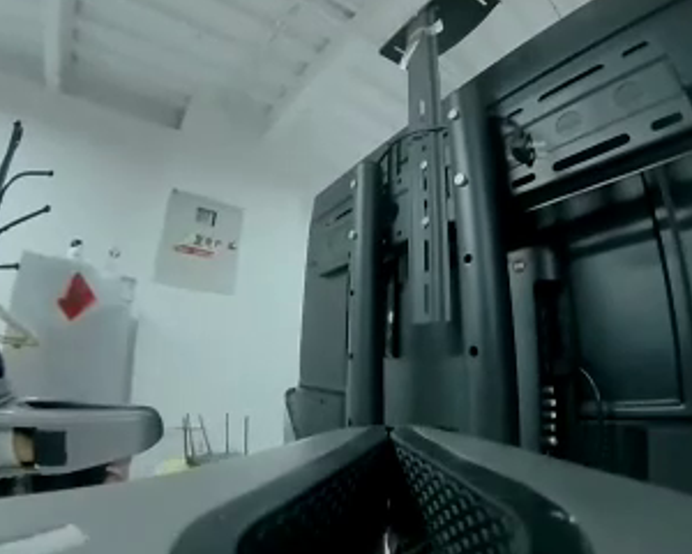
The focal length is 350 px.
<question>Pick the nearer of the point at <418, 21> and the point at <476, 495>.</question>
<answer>point at <476, 495></answer>
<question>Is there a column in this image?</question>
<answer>Yes</answer>
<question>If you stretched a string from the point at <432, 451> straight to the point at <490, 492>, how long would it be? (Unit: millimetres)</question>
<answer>24</answer>
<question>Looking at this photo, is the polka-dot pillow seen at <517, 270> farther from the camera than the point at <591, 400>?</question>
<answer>No polka-dot pillow in view</answer>
